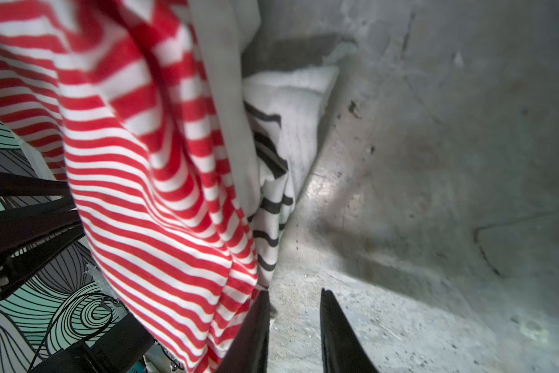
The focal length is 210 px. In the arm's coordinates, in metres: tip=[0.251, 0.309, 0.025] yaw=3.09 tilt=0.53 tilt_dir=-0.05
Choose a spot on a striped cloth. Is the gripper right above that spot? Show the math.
Striped cloth: pixel (110, 85)
Going straight down, the gripper lands at: (311, 265)
Offset right in the picture ≈ -0.033 m
Offset up in the picture ≈ 0.084 m
Picture right, in the arm's axes = (cos(yaw), sin(yaw)) = (cos(3.09), sin(3.09)) = (-0.999, 0.052)
Picture up, in the arm's axes = (-sin(yaw), cos(yaw)) = (-0.052, -0.999)
Move = offset right · picture right + offset up · picture up = -0.033 · (-0.999, 0.052) + 0.084 · (-0.052, -0.999) = (0.029, -0.086) m
New position = tip + move = (0.251, 0.309) + (0.029, -0.086) = (0.280, 0.223) m
Distance to move = √(0.029² + (-0.086)²) = 0.091 m
Lined up (within 0.02 m)? 0.091 ≥ 0.02, so no
